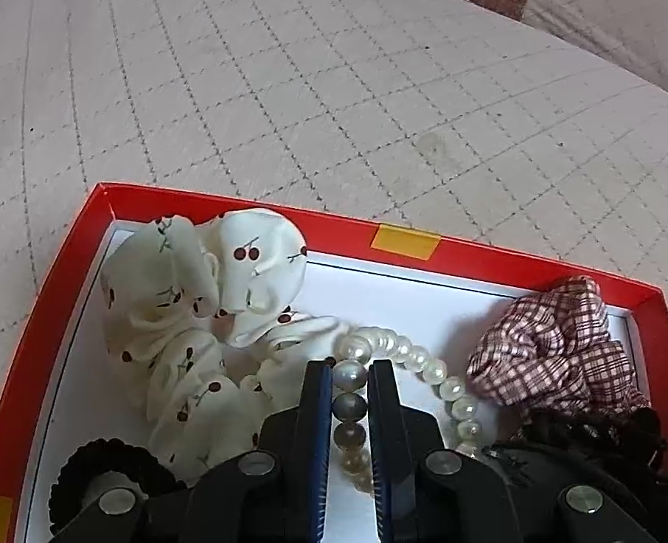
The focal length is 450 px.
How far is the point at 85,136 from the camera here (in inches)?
8.38

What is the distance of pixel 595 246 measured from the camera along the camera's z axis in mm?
227

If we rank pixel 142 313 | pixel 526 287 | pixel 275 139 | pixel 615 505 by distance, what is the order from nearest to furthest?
pixel 615 505 < pixel 142 313 < pixel 526 287 < pixel 275 139

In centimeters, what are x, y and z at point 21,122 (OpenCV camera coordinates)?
(-18.7, -8.6, 21.3)

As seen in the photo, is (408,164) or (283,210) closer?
(283,210)

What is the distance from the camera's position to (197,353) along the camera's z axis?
0.423 ft

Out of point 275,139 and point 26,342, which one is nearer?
point 26,342

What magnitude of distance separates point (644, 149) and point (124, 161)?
36.0 cm

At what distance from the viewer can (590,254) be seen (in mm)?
223

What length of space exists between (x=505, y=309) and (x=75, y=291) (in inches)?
7.05

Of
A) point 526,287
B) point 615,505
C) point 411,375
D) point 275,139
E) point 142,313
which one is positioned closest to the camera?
point 615,505

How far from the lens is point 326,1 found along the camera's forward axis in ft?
0.997

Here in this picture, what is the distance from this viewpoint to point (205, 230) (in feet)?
0.454

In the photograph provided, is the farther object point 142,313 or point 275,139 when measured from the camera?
point 275,139

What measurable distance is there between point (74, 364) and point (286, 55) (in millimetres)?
219

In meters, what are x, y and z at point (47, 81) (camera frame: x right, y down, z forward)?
(-0.186, -0.120, 0.231)

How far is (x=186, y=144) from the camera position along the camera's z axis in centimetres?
21.9

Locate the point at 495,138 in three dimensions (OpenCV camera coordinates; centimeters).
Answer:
(9.9, -8.1, 25.7)

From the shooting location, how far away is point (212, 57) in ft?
0.837

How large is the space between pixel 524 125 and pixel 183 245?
9.42 inches

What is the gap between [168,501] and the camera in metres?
0.072

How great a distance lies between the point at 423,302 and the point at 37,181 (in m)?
0.199

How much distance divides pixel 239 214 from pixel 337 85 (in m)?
0.154
